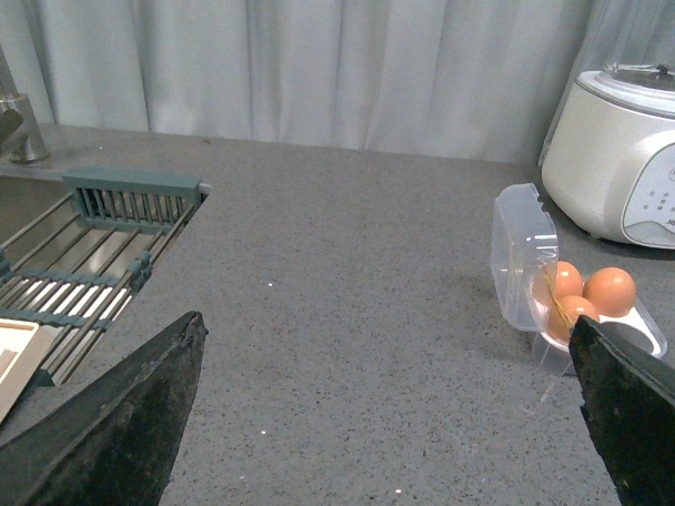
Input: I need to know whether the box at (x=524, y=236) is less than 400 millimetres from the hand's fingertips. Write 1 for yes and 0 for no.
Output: 1
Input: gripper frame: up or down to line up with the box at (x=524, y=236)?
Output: For pointing at the box at (x=524, y=236), the required vertical shift in the gripper's frame is down.
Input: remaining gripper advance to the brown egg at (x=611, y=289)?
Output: Only counting the approach direction, the brown egg at (x=611, y=289) is forward of the fingertip plane by 9.1 inches.
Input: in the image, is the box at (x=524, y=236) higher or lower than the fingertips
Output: In the image, the box at (x=524, y=236) appears higher than the fingertips.
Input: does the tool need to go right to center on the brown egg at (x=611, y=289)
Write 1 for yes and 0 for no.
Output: 1
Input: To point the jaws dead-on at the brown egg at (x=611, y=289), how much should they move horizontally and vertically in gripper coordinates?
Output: In the tool frame, pointing the fingers straight at the brown egg at (x=611, y=289) calls for a shift of 8.8 inches to the right and 6.1 inches down.
